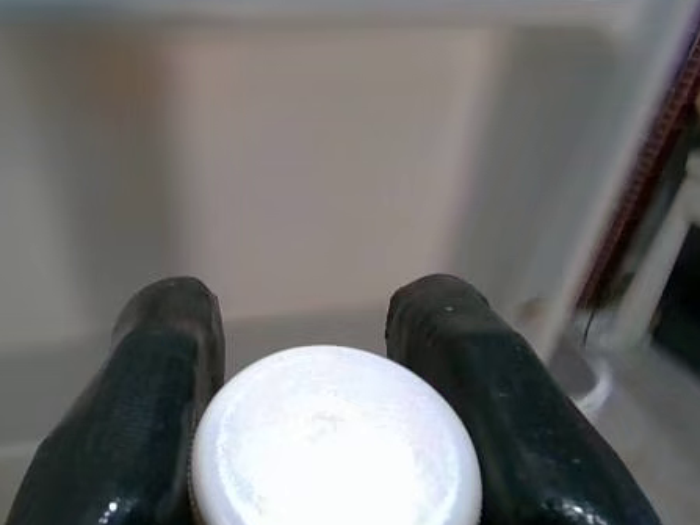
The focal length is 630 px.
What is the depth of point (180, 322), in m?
0.077
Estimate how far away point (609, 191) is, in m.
0.281
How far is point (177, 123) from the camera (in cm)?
25.6
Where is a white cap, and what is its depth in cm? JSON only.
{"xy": [335, 474], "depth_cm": 6.0}
